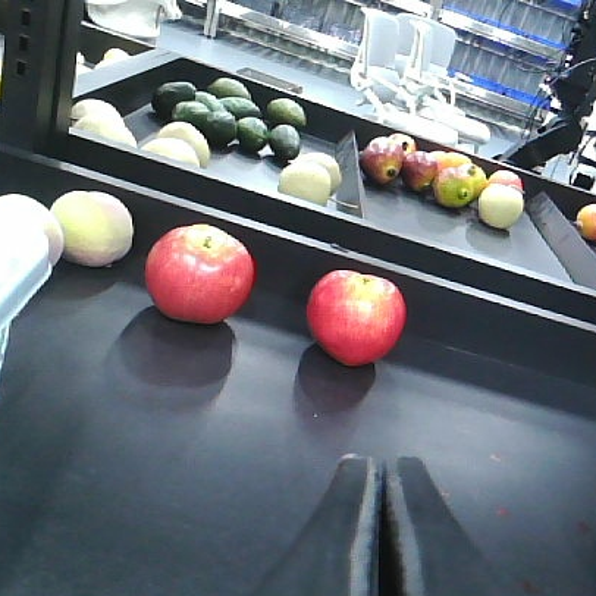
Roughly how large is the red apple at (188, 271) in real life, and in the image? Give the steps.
True size ~ 9.8 cm
Endpoints: (145, 264), (252, 282)
Apparent size = sqrt((252 - 145)**2 + (282 - 264)**2) = 109 px
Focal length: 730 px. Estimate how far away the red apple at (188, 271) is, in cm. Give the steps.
Depth = focal length * true size / apparent size = 730 * 9.8 / 109 = 65.6 cm
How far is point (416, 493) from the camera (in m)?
0.103
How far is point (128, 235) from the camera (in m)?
0.747
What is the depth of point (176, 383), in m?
0.609
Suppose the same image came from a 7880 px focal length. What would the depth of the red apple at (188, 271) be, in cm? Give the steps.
Depth = focal length * true size / apparent size = 7880 * 9.8 / 109 = 708.5 cm
